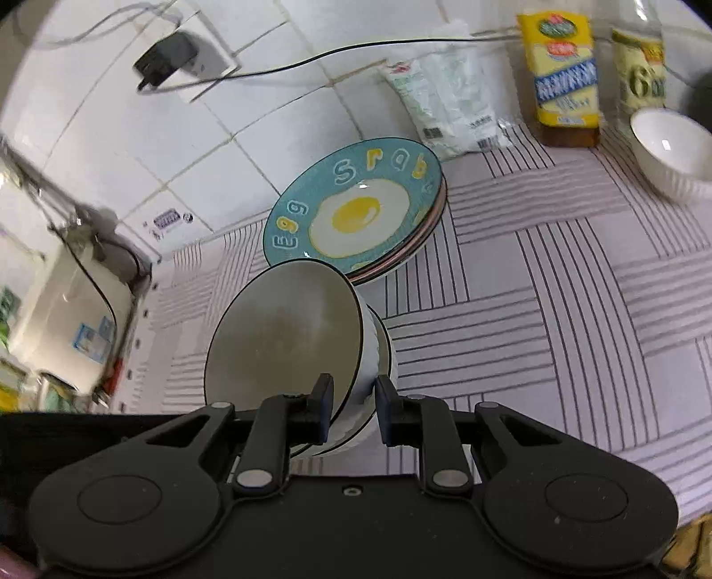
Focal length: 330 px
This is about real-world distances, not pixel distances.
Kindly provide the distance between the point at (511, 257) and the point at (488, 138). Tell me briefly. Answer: About 15.2 centimeters.
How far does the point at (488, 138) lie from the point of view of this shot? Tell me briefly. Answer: 30.4 centimeters from the camera.
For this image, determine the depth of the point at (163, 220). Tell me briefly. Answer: It's 50.4 centimeters away.
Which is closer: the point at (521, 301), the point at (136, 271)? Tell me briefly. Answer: The point at (521, 301) is nearer.
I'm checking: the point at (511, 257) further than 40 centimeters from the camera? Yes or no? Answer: no
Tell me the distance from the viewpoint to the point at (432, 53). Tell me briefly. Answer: Looks like 25.5 centimeters.
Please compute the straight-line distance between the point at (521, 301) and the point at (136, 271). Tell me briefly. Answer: Around 69.6 centimeters.
